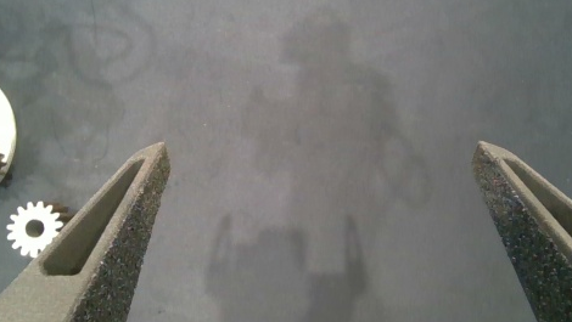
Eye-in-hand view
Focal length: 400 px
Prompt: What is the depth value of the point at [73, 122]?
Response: 13.4 inches.

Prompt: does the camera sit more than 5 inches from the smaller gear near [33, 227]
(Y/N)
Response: Y.

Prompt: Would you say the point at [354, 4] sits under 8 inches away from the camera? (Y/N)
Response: N.

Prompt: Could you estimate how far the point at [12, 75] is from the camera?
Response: 13.5 inches.

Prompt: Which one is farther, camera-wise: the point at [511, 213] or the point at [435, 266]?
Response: The point at [435, 266].

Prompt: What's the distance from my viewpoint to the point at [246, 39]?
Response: 14.1 inches.

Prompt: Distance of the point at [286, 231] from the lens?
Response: 13.3 inches.

